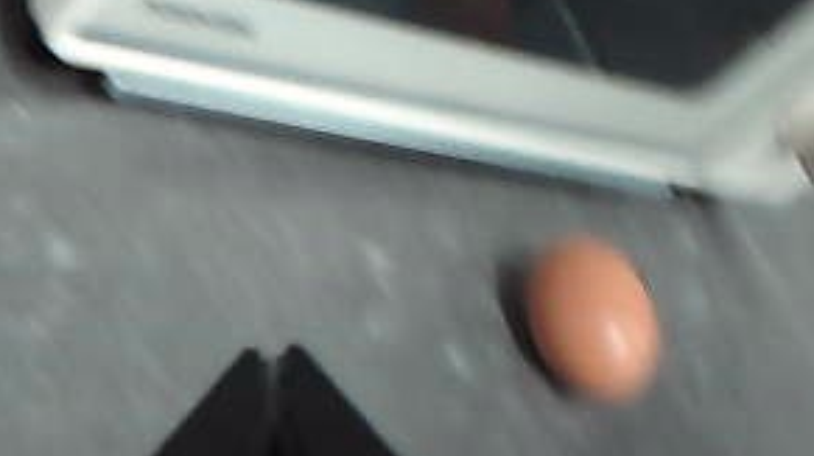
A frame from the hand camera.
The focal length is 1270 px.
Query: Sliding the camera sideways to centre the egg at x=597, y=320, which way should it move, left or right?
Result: Right
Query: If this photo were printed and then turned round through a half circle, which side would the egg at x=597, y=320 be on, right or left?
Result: Left
